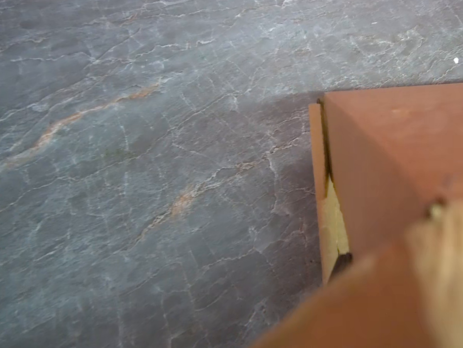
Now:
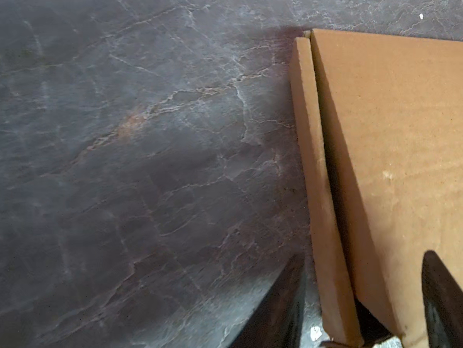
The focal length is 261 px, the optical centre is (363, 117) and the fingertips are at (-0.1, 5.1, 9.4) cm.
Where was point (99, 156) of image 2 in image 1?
[155, 233]
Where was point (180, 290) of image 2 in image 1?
out of view
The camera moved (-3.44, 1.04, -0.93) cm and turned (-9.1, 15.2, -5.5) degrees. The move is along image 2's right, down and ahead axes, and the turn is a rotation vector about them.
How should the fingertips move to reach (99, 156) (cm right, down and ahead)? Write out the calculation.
Same point in image 1: (155, 233)
Lens distortion: small
Without the rotation = (155, 233) rotated by (9.1, -15.2, 5.5) degrees = (15, 185)
Parallax in x = 15 - 99 = -84 px
Pixels from centre = 15 - 363 = -348 px
Depth = (focal length · move right - pixels from centre · move ahead) / parallax = (261 · (-3.44) - (-348) · (-0.93)) / (-84) = (-897.84 - 323.64) / (-84) = -1221.48 / (-84) = 14.5 cm
Right of the camera ≈ -14.8 cm
Down from the camera ≈ 2.0 cm
Offset = (right, down, depth) - fingertips = (-14.8, 2.0, 14.5) - (-0.1, 5.1, 9.4) = (-14.7, -3.1, 5.1) cm
Between the fingers? no
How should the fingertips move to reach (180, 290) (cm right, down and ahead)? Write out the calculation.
Same point in image 1: out of view, so can't triangulate
Estimated depth ≈ 14.2 cm
Right of the camera ≈ -10.0 cm
Down from the camera ≈ 8.8 cm
Offset = (right, down, depth) - fingertips = (-10.0, 8.8, 14.2) - (-0.1, 5.1, 9.4) = (-9.9, 3.7, 4.8) cm
Between the fingers? no
